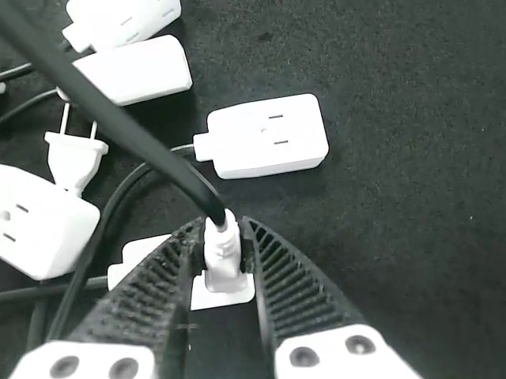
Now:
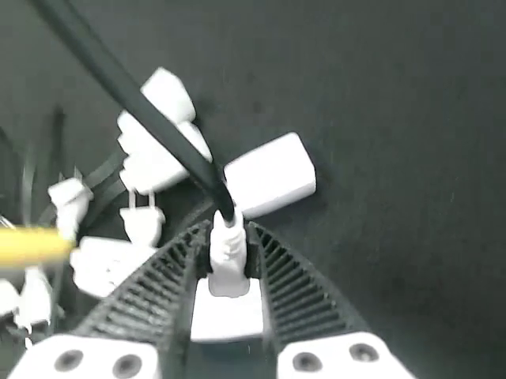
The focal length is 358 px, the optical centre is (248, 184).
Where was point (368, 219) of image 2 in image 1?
[370, 225]
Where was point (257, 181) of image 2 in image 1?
[250, 141]
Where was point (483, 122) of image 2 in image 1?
out of view
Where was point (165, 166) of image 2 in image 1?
[124, 84]
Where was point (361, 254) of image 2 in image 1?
[352, 266]
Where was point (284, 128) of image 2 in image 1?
[295, 75]
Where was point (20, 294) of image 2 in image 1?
out of view
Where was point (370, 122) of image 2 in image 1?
[403, 101]
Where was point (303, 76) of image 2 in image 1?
[337, 11]
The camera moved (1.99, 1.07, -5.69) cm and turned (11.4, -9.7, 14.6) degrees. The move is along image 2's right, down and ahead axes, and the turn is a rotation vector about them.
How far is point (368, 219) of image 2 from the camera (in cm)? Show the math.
Match in image 1: (370, 225)
Lens distortion: small
Without the rotation = (370, 225) rotated by (-11.4, 9.7, -14.6) degrees = (465, 261)
Disparity in x = 465 - 368 = 97 px
Pixels from centre = 465 - 248 = 217 px
Depth = (focal length × move right - pixels from centre × move ahead) / disparity = (358 × 1.99 - 217 × (-5.69)) / 97 = (712.42 - (-1234.73)) / 97 = 1947.15 / 97 = 20.1 cm
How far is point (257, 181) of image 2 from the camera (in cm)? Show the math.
Match in image 1: (250, 141)
Lens distortion: small
Without the rotation = (250, 141) rotated by (-11.4, 9.7, -14.6) degrees = (309, 205)
Disparity in x = 309 - 257 = 52 px
Pixels from centre = 309 - 248 = 61 px
Depth = (focal length × move right - pixels from centre × move ahead) / disparity = (358 × 1.99 - 61 × (-5.69)) / 52 = (712.42 - (-347.09)) / 52 = 1059.51 / 52 = 20.4 cm
